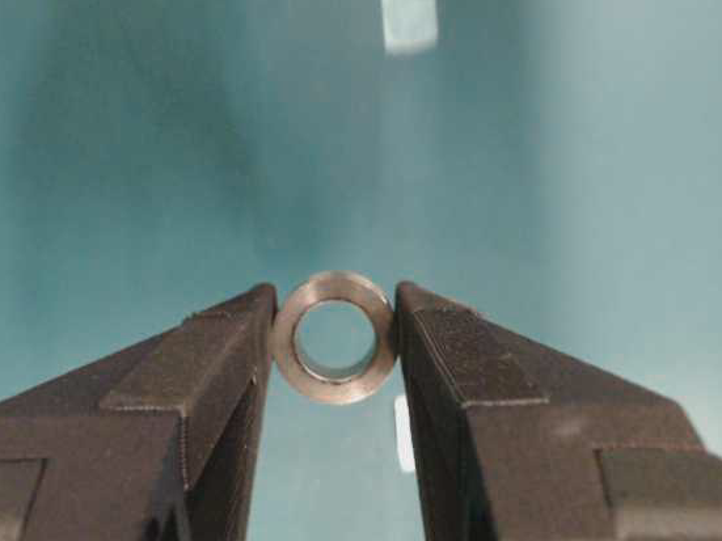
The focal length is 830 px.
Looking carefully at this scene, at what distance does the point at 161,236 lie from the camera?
0.18 m

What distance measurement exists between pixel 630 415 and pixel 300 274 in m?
0.11

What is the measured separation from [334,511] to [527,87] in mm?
103

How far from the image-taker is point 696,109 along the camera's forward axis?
0.19 meters

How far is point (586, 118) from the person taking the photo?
184 mm

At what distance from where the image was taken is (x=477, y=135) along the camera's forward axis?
184mm

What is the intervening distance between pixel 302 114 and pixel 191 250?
39mm

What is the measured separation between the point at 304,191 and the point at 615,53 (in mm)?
75

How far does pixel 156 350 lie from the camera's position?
0.342ft

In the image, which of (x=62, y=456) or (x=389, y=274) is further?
(x=389, y=274)

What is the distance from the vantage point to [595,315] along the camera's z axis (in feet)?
0.60

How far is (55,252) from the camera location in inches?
7.24

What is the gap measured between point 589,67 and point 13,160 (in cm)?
13.0

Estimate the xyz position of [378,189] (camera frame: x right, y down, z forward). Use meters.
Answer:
(0.004, -0.018, 0.183)

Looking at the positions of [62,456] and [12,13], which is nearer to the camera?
[62,456]

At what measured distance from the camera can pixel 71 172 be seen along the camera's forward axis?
7.28 inches

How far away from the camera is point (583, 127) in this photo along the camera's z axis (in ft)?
0.60

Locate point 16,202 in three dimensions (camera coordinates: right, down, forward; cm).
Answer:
(-7.7, -1.5, 18.5)

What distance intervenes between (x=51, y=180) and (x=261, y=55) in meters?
0.05

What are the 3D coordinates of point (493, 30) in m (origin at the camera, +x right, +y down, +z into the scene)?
(0.029, -0.053, 0.183)

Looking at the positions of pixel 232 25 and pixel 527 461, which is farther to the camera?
pixel 232 25
